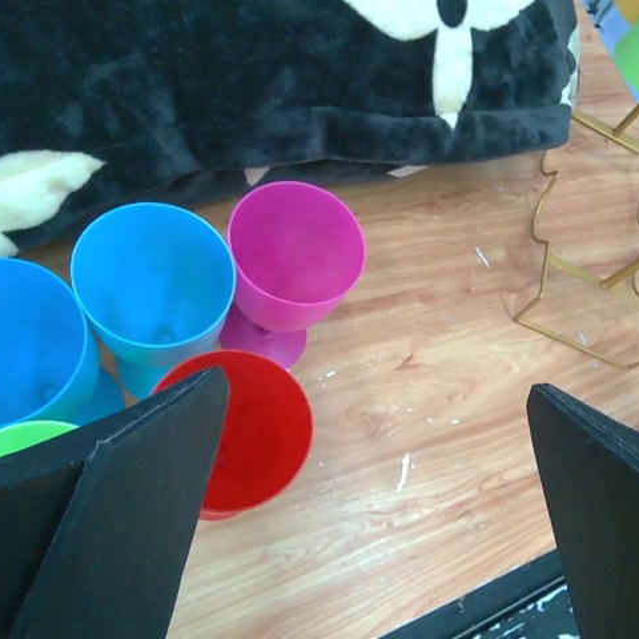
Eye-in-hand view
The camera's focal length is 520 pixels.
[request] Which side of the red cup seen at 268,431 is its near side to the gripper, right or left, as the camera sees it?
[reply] right
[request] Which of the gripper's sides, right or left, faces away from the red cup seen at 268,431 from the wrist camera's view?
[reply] right
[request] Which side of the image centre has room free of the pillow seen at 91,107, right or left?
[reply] right
